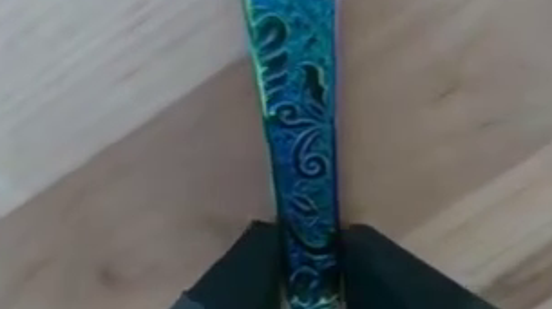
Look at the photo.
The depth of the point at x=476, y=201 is 0.110 m.
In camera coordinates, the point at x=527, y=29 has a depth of 0.105 m.
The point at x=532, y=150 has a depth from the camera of 0.109 m.
